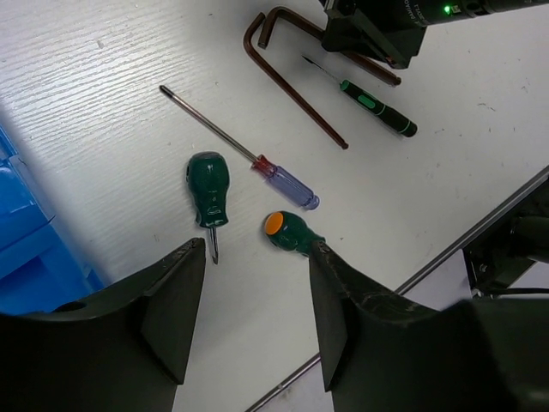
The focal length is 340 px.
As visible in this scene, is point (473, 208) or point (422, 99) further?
point (473, 208)

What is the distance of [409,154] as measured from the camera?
38.1 centimetres

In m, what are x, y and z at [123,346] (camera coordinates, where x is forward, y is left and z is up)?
(0.068, 0.029, -0.028)

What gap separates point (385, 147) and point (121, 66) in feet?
0.876

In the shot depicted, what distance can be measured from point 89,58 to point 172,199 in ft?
0.393

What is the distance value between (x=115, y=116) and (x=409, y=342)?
265 millimetres

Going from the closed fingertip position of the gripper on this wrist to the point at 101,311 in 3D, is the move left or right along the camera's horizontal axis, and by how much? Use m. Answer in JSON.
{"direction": "left", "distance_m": 0.030}

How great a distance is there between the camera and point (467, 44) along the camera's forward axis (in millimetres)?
395

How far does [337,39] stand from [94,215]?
24.8cm

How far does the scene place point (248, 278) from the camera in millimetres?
320

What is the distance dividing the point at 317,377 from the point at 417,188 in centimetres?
24.2

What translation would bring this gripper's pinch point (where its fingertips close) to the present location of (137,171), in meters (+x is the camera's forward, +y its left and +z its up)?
(0.118, 0.098, 0.047)

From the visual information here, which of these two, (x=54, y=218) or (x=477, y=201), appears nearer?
(x=54, y=218)

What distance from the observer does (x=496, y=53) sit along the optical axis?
417mm

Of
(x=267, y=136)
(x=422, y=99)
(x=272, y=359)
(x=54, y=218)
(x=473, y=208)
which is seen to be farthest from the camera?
(x=473, y=208)

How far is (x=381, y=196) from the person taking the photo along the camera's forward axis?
37.2 cm

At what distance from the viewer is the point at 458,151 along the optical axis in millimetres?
413

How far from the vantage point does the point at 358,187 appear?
14.07 inches

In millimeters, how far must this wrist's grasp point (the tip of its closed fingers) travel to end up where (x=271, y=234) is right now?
149

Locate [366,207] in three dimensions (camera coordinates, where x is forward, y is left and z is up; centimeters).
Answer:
(36.6, -10.7, 0.2)

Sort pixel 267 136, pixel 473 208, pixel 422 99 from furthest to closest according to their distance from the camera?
pixel 473 208, pixel 422 99, pixel 267 136

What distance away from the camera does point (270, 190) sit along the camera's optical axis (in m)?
0.316

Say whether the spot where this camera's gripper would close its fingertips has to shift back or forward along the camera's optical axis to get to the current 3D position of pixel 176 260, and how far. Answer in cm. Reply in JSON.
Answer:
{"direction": "back", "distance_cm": 3.6}

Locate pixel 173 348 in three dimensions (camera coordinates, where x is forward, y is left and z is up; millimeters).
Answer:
(102, 29, -42)

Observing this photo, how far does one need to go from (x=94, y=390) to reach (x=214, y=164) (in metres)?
0.212

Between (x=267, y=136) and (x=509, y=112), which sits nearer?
(x=267, y=136)

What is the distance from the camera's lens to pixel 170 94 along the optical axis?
26.8 cm
